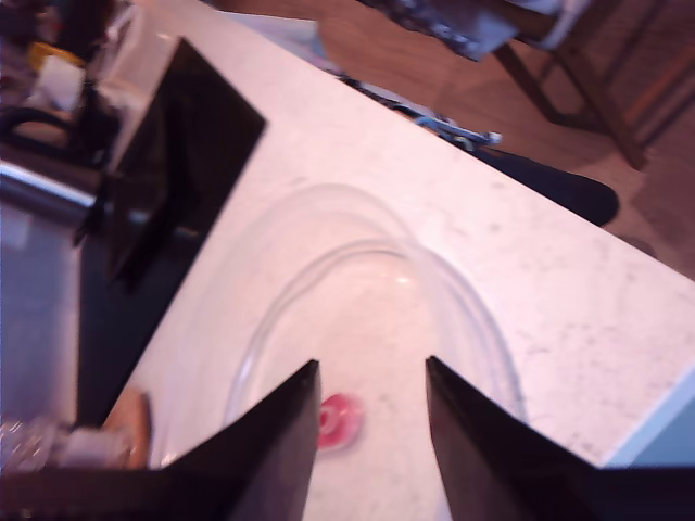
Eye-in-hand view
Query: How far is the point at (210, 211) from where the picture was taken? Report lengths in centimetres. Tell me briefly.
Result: Estimated at 55.0 centimetres.
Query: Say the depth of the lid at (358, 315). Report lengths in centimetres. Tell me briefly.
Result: Roughly 30.8 centimetres.
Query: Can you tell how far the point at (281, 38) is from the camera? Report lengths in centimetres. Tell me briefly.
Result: Depth: 90.9 centimetres.
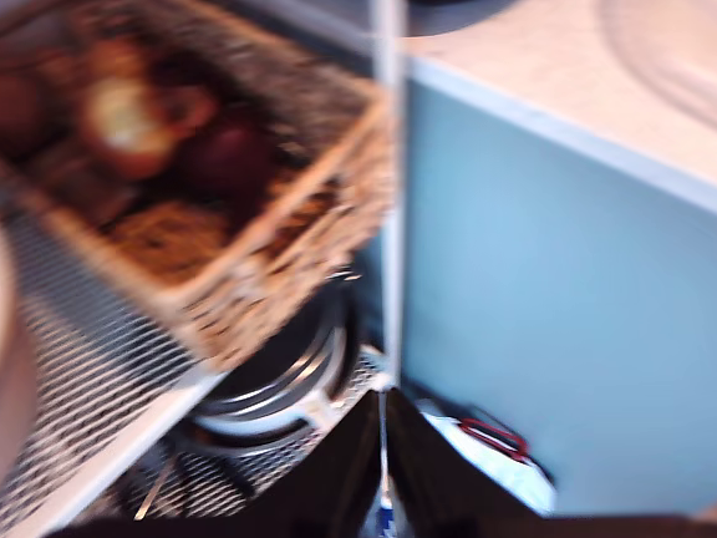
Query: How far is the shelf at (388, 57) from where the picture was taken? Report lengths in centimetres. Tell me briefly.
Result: Estimated at 37.6 centimetres.
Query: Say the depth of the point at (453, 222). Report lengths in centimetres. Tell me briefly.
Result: Roughly 52.8 centimetres.
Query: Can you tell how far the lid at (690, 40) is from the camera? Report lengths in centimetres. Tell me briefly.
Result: Depth: 39.8 centimetres.
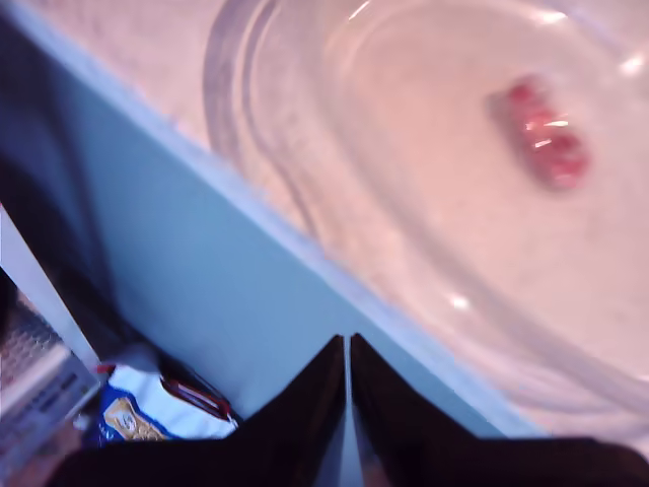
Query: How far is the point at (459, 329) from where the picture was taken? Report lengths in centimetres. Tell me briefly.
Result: Estimated at 18.1 centimetres.
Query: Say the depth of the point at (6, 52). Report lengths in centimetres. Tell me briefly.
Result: Roughly 20.8 centimetres.
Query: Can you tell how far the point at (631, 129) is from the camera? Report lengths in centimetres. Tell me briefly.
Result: Depth: 28.3 centimetres.
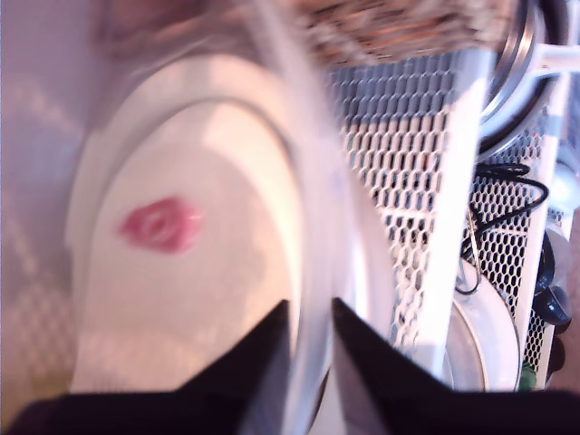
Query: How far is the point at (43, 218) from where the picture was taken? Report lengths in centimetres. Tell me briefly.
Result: Estimated at 34.1 centimetres.
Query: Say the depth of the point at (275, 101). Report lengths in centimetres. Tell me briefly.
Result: Roughly 18.4 centimetres.
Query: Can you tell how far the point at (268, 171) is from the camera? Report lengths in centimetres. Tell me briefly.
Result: Depth: 18.3 centimetres.
